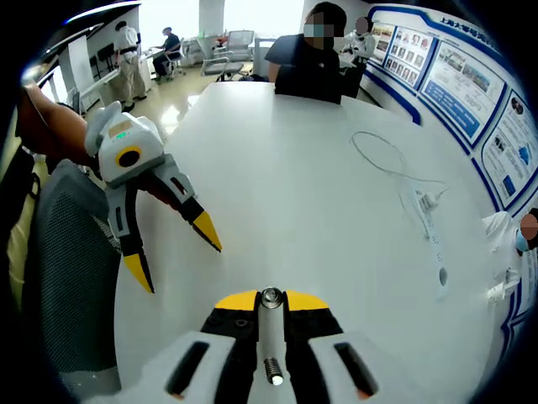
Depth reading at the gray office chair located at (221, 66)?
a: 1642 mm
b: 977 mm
a
